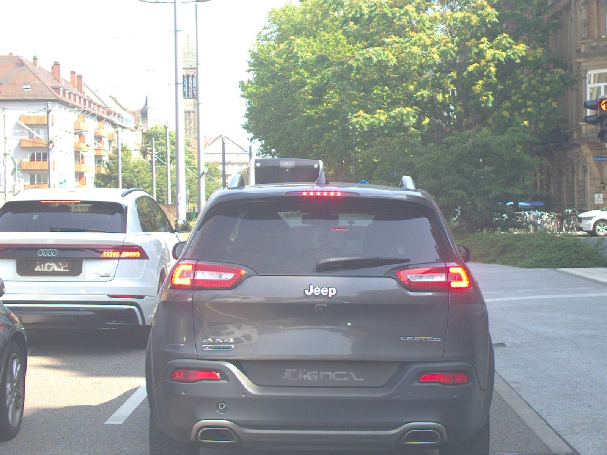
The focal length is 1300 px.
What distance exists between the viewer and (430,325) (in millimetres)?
6330

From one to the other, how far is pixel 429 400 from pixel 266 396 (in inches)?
31.3

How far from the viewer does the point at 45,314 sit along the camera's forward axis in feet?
41.1

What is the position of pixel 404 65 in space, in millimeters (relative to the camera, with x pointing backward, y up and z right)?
(-61987, 7719, 4833)

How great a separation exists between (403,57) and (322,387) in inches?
2216

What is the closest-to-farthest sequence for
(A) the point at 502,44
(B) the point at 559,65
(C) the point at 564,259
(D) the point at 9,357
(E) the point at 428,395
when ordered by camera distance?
(E) the point at 428,395, (D) the point at 9,357, (C) the point at 564,259, (A) the point at 502,44, (B) the point at 559,65

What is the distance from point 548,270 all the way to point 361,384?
20.0 meters

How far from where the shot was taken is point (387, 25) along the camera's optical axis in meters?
63.4

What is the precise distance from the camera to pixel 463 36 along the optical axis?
65.4 m

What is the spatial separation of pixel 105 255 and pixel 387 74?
5362 cm

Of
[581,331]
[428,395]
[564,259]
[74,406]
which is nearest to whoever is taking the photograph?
[428,395]

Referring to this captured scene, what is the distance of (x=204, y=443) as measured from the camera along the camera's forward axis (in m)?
6.39

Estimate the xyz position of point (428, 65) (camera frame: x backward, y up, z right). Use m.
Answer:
(-63.85, 7.90, 6.18)

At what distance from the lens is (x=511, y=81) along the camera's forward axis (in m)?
62.4

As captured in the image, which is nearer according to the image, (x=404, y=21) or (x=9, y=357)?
(x=9, y=357)

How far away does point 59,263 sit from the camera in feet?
41.0

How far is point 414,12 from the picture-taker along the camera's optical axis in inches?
2464

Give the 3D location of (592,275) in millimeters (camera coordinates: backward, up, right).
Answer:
(-23888, -870, 5331)

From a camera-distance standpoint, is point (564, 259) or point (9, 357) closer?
point (9, 357)

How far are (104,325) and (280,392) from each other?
643 centimetres

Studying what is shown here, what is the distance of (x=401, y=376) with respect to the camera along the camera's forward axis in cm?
633

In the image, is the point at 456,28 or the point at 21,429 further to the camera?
the point at 456,28

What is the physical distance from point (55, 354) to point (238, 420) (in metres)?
7.08
